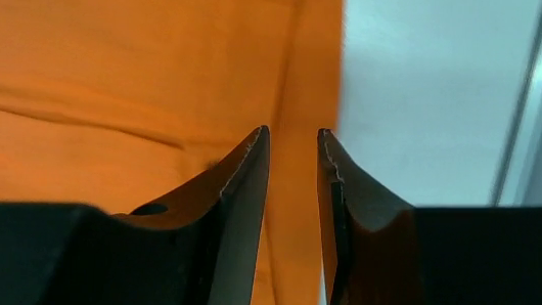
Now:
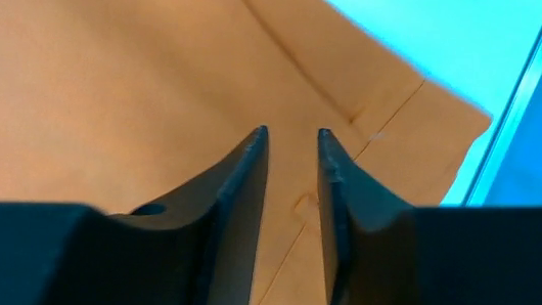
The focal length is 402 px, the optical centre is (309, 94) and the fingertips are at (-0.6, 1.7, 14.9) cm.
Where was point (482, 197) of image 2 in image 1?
[511, 195]
